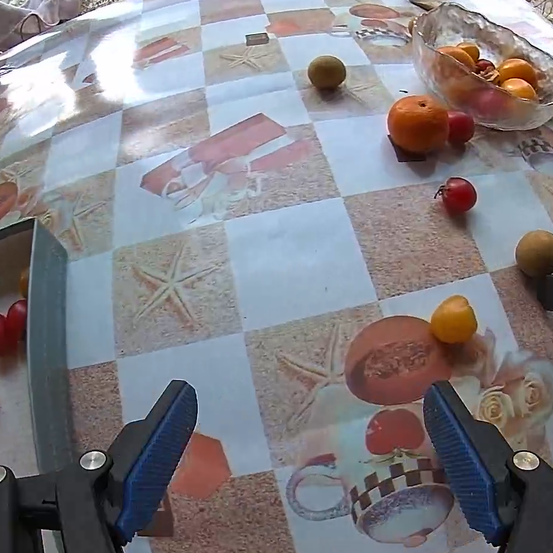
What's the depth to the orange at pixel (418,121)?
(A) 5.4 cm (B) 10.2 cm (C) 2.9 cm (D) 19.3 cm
D
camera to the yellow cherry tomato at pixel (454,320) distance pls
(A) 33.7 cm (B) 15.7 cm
B
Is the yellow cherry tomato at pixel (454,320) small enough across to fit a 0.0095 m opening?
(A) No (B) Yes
A
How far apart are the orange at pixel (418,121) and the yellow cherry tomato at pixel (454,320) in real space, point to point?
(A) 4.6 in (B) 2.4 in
A
